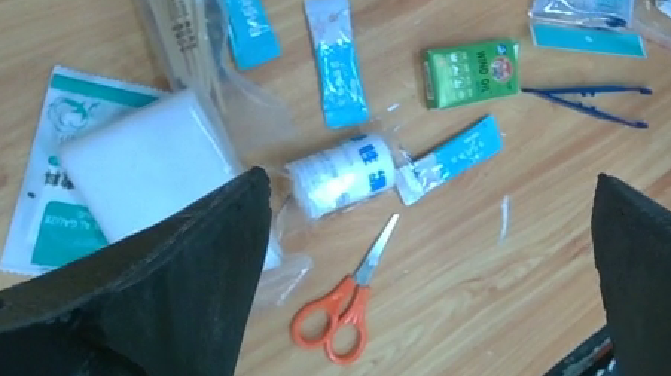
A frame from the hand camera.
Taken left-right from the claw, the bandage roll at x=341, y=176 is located 0.05 m to the left.
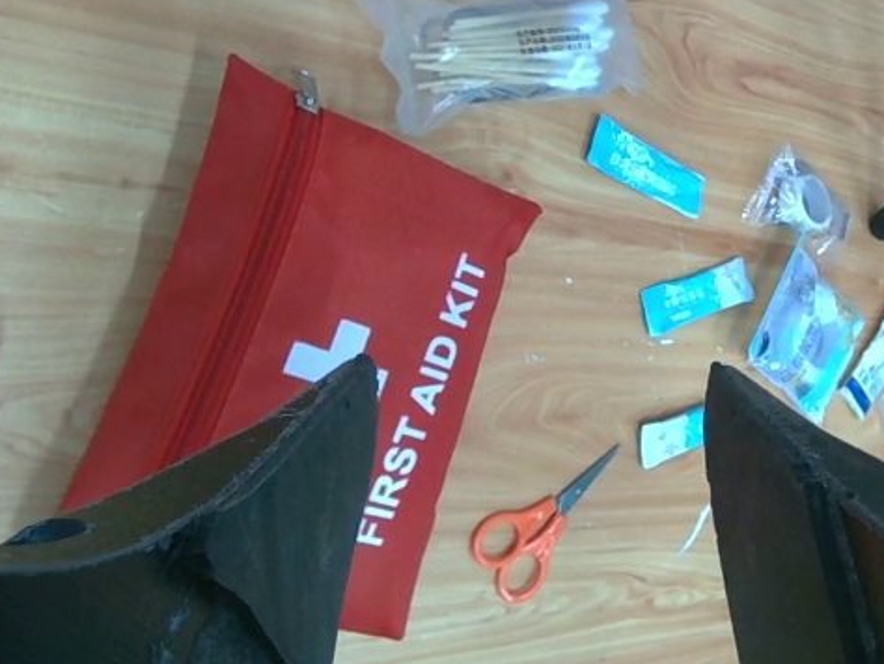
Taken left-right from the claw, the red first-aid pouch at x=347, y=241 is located 0.07 m to the left.
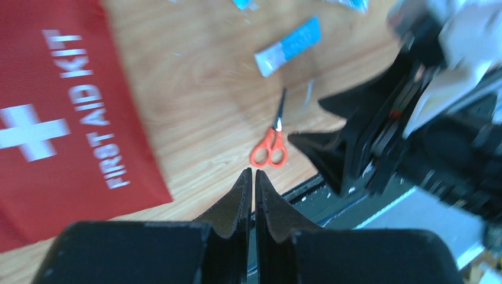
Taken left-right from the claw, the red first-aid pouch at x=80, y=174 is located 0.12 m to the left.
